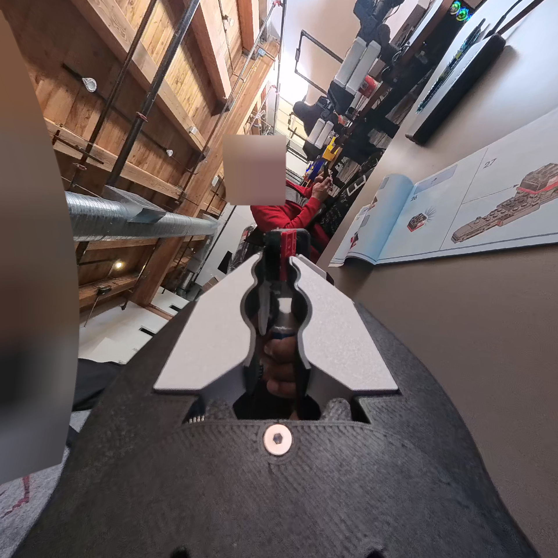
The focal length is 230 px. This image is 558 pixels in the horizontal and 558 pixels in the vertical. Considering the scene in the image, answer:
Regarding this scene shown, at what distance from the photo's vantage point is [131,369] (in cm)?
6.8

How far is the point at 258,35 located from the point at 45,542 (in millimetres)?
6460

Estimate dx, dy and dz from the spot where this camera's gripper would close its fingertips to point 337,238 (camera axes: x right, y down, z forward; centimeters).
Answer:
(13.3, -7.7, 37.7)

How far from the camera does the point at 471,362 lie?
0.145 m

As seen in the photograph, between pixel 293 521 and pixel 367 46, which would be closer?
pixel 293 521

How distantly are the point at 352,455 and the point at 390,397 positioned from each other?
0.021 metres

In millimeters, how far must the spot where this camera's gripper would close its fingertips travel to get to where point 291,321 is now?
104

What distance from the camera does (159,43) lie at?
10.296 feet

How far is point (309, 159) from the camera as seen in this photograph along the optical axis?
1679 mm

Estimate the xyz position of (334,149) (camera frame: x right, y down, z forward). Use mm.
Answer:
(436, -1022, 1852)

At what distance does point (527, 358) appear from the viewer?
0.122 meters

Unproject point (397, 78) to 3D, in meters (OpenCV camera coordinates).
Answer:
(0.530, -0.894, 1.044)

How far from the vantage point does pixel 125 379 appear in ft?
0.216

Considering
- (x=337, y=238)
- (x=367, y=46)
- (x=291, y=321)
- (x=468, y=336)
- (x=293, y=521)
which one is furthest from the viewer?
(x=367, y=46)

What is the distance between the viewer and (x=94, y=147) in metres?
2.642

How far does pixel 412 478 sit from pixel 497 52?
483 mm

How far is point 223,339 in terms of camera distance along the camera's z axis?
0.256ft

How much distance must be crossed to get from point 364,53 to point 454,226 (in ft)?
4.003

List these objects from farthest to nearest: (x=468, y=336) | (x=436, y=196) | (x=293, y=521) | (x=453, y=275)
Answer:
(x=436, y=196), (x=453, y=275), (x=468, y=336), (x=293, y=521)

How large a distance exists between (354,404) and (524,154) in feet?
0.821

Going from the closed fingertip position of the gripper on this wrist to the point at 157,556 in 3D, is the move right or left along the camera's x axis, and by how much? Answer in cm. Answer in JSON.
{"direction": "left", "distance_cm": 1.7}

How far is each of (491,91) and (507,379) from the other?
33.3 centimetres

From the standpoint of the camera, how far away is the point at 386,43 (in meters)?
0.974

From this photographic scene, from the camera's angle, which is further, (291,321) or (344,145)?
(344,145)

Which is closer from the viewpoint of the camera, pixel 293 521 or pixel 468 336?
pixel 293 521

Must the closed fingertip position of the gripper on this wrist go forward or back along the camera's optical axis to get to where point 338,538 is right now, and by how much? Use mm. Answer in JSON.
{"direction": "back", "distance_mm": 114}

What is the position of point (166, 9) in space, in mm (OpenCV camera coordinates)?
(-1440, -3438, 2986)
